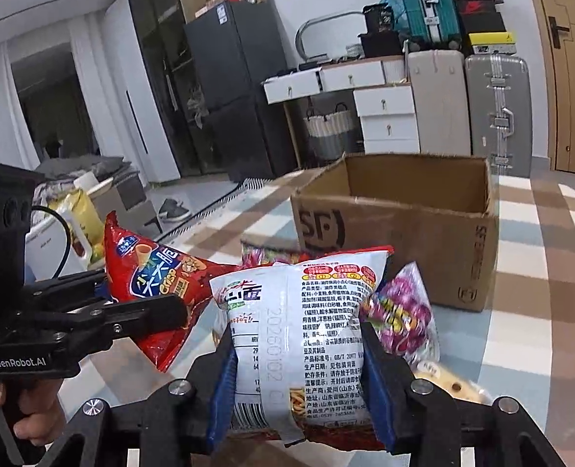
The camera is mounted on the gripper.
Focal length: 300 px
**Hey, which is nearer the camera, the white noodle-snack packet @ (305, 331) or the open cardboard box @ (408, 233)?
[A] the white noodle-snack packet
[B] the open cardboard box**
[A] the white noodle-snack packet

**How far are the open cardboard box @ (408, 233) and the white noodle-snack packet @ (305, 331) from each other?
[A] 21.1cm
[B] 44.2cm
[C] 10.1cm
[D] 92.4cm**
[A] 21.1cm

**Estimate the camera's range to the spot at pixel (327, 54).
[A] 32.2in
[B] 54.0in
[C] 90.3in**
[C] 90.3in

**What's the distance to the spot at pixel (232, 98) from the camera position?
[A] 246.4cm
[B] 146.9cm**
[A] 246.4cm

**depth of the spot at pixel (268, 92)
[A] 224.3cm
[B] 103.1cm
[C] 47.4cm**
[A] 224.3cm

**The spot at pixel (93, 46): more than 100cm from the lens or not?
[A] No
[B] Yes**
[B] Yes

